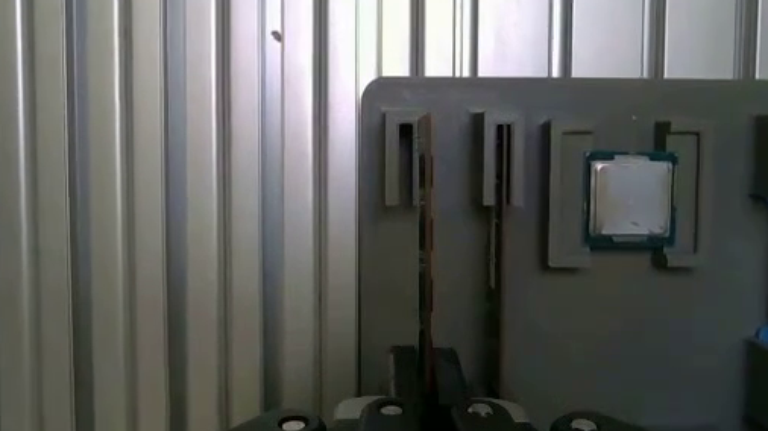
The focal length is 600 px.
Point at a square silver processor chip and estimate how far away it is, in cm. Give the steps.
Pixel: (629, 195)
Endpoints: (629, 238), (631, 155)
Apparent size = √((631 - 629)² + (238 - 155)²) = 83 px
Physical size ≈ 3.2 cm
Distance from the camera = focal length × physical size / apparent size = 600 × 3.2 / 83 = 23.1 cm
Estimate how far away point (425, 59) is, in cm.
24.1
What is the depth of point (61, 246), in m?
0.24
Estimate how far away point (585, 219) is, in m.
0.23
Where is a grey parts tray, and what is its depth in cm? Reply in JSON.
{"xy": [626, 333], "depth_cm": 24.2}
